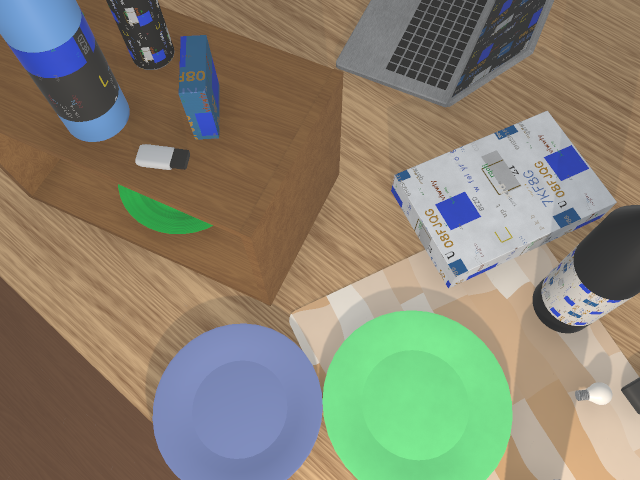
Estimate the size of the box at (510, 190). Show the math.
True size ≈ 28.2 cm
Edges: (417, 233), (582, 157)
Size in the image = √((582 − 417)² + (233 − 157)²) = 182 px
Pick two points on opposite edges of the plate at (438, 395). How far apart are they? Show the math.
True size ≈ 25.1 cm
Edges: (323, 395), (509, 395)
Size in the image = 509 − 323 = 186 px
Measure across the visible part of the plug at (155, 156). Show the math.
True size ≈ 5.9 cm
Edges: (137, 154), (188, 160)
Size in the image = √((188 − 137)² + (160 − 154)²) = 51 px
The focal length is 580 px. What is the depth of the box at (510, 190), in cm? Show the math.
Distance from the camera = focal length × true size ÷ size in the image = 580 × 28.2 ÷ 182 = 89.9 cm
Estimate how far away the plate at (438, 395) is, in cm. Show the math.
Distance from the camera = focal length × true size ÷ size in the image = 580 × 25.1 ÷ 186 = 78.3 cm
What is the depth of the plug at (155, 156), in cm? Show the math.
Distance from the camera = focal length × true size ÷ size in the image = 580 × 5.9 ÷ 51 = 67.1 cm
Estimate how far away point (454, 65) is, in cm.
101.7
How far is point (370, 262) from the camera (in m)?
0.883
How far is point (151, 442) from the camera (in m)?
1.477
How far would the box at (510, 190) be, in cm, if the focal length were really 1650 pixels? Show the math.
Distance from the camera = focal length × true size ÷ size in the image = 1650 × 28.2 ÷ 182 = 255.7 cm
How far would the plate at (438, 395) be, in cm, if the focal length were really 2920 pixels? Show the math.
Distance from the camera = focal length × true size ÷ size in the image = 2920 × 25.1 ÷ 186 = 394.0 cm
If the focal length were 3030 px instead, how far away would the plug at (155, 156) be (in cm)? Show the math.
Distance from the camera = focal length × true size ÷ size in the image = 3030 × 5.9 ÷ 51 = 350.5 cm
